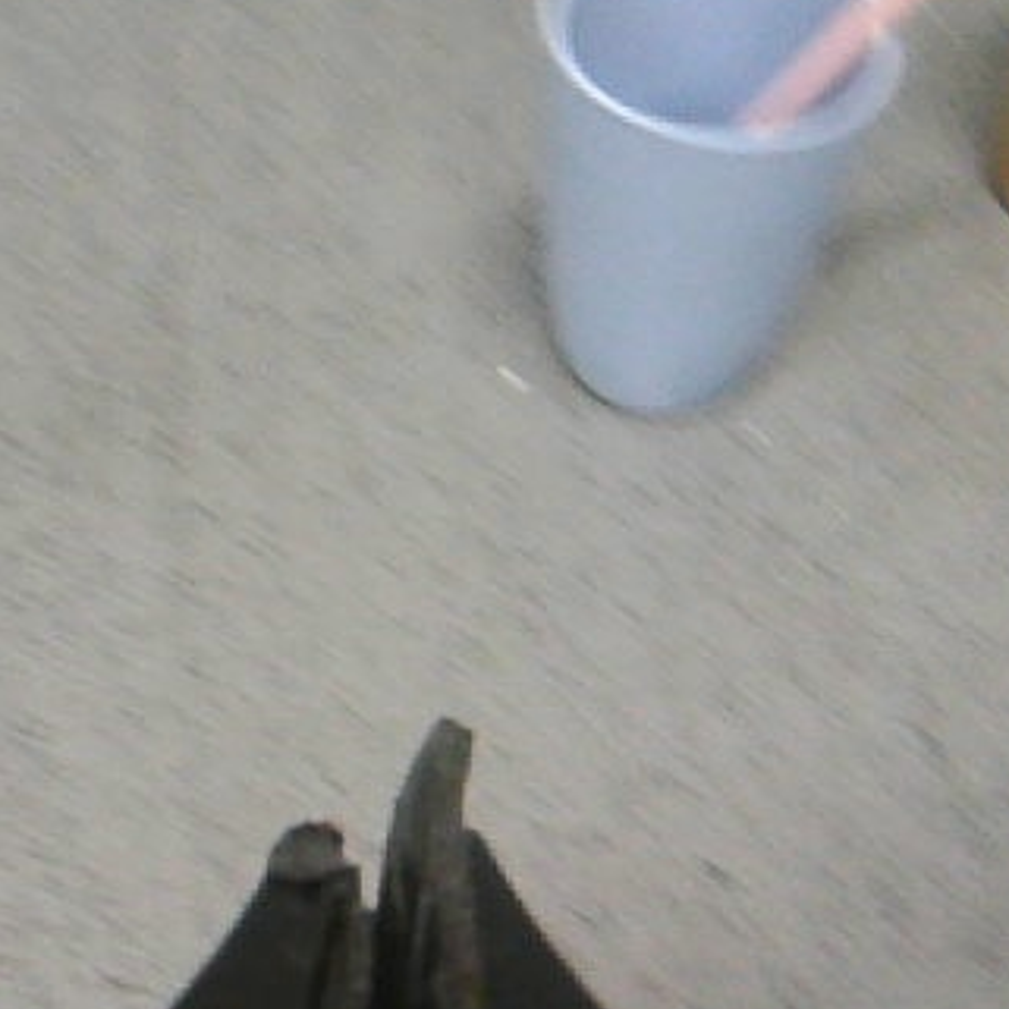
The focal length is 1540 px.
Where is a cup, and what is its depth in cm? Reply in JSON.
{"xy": [686, 218], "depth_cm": 35.1}
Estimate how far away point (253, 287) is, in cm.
45.2
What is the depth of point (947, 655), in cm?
38.5
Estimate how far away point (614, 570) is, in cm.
39.8
